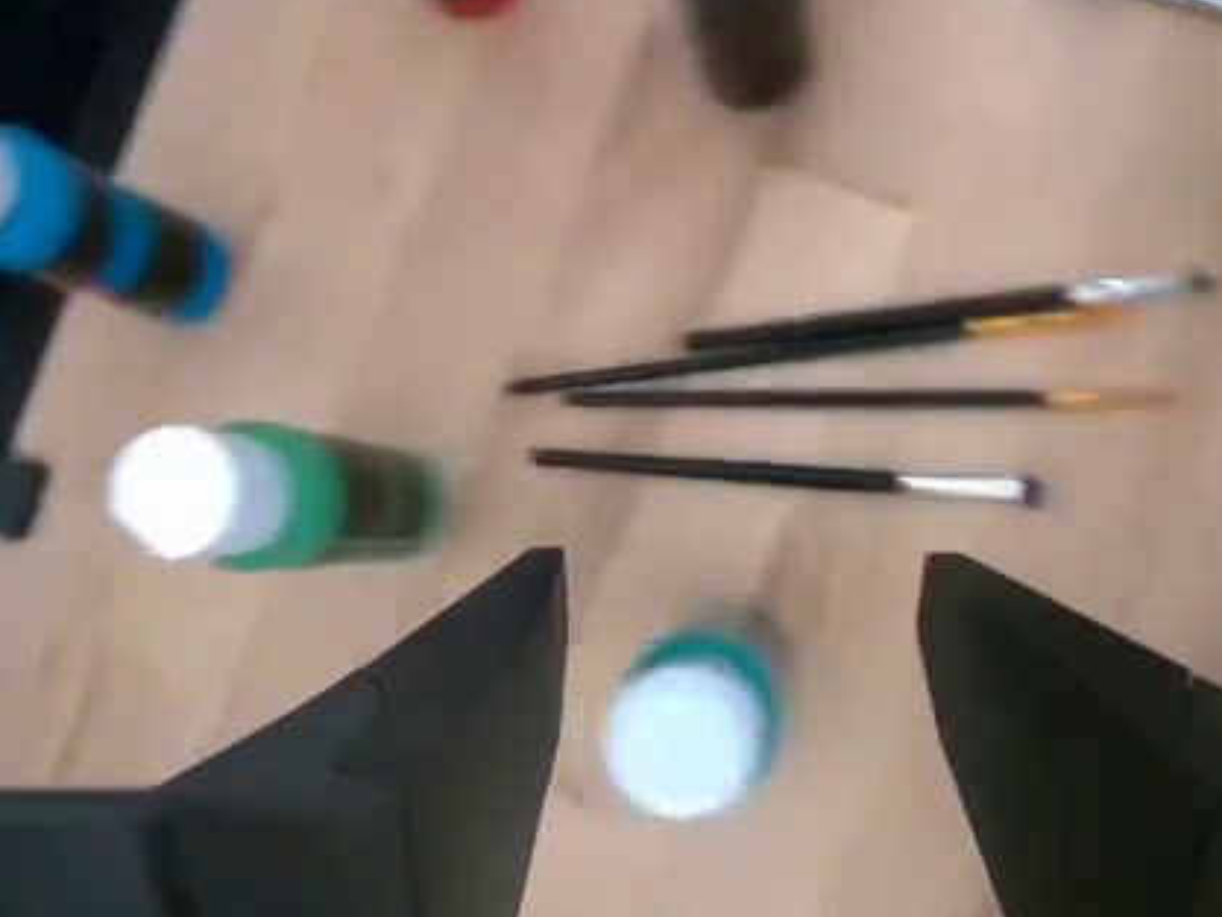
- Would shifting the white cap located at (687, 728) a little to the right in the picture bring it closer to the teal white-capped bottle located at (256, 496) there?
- no
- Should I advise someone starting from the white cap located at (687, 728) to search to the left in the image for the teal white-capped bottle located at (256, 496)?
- yes
